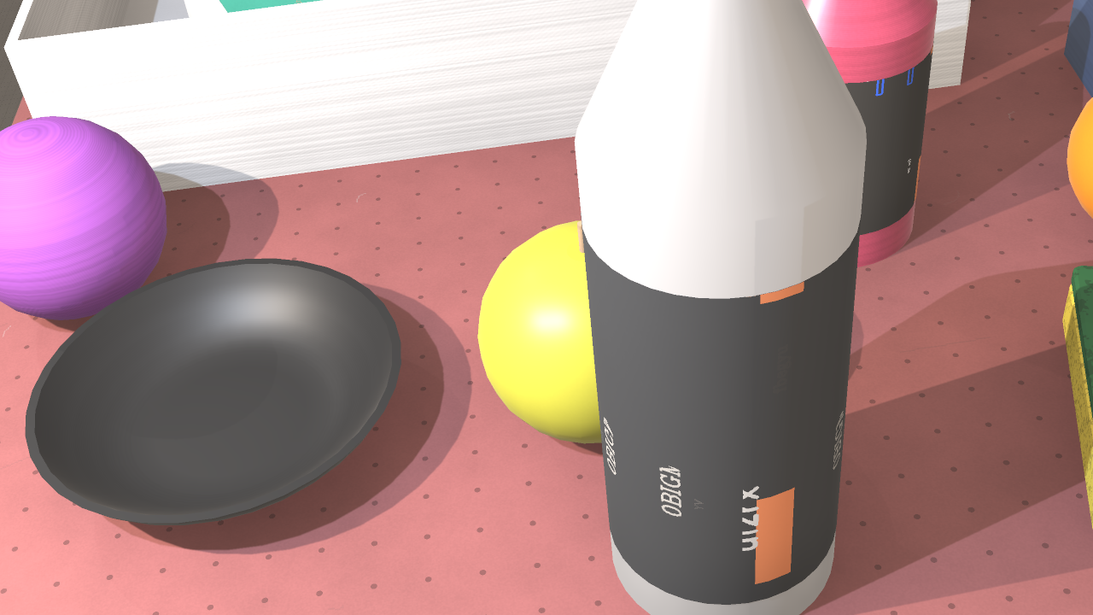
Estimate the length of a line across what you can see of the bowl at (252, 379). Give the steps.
Physical size ≈ 12.1 cm
Edge pixels: (30, 454), (397, 331)
Size in pixels = sqrt((397 - 30)^2 + (454 - 331)^2) = 387 px
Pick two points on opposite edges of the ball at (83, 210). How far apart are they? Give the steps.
Physical size ≈ 7.0 cm
Edge pixels: (83, 120), (83, 317)
Size in pixels = 317 - 120 = 197 px
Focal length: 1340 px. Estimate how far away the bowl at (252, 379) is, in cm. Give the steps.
Distance = focal length * physical size / size in pixels = 1340 * 12.1 / 387 = 41.9 cm
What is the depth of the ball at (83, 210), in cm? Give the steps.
Distance = focal length * physical size / size in pixels = 1340 * 7.0 / 197 = 47.6 cm
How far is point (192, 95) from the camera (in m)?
0.536
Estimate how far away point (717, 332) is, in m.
0.299
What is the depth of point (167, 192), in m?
0.563
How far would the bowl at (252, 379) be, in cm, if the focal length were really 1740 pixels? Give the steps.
Distance = focal length * physical size / size in pixels = 1740 * 12.1 / 387 = 54.4 cm
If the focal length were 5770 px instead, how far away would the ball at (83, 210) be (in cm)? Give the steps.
Distance = focal length * physical size / size in pixels = 5770 * 7.0 / 197 = 205.0 cm
